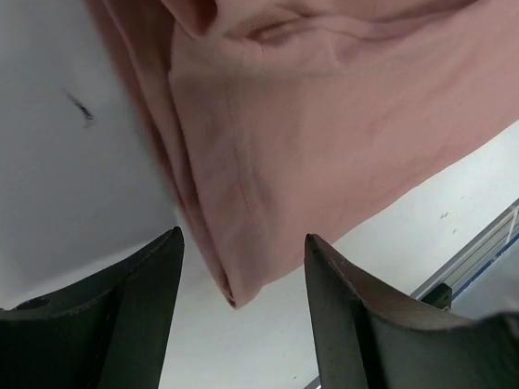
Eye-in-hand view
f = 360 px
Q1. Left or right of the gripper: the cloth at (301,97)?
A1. Right

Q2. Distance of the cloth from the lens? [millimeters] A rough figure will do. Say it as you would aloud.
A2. One hundred fifty millimetres

